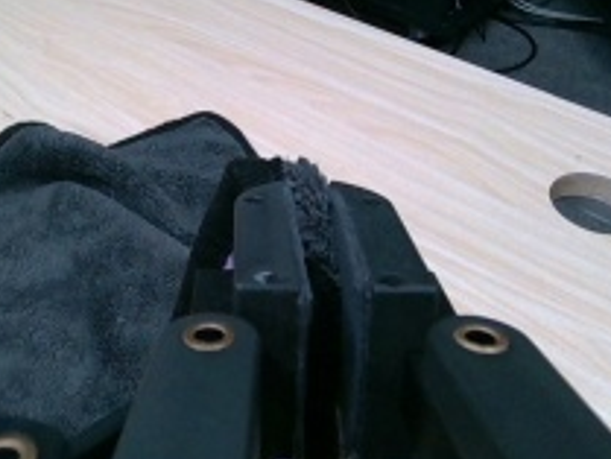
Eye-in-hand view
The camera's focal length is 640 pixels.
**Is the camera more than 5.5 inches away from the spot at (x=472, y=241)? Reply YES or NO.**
YES

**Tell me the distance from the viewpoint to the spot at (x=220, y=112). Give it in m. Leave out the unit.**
0.418

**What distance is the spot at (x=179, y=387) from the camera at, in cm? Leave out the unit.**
6.2

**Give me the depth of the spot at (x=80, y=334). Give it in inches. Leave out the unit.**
11.4

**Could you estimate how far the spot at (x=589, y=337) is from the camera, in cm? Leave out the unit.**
30.4

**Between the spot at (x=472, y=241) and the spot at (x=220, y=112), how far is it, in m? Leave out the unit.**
0.182

